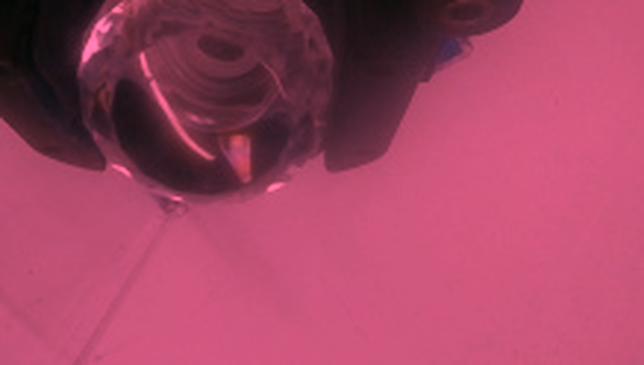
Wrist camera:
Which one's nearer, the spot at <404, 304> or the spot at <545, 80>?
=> The spot at <545, 80>.
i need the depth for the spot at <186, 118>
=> 91 millimeters.
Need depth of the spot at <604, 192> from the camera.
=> 190 millimeters.
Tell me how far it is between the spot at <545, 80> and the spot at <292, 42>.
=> 105 millimeters.
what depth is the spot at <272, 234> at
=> 193 millimeters.
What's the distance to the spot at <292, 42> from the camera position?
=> 85 millimeters.
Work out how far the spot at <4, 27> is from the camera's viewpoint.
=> 72 millimeters.
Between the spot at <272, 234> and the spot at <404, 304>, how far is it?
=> 50 millimeters.
